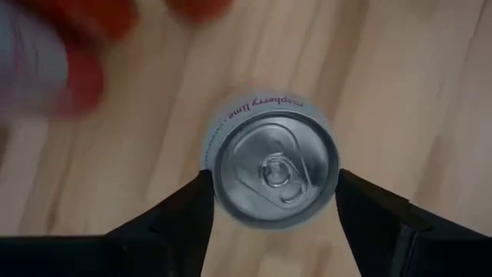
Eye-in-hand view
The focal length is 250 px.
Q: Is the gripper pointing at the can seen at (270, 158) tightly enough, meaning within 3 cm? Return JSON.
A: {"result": true}
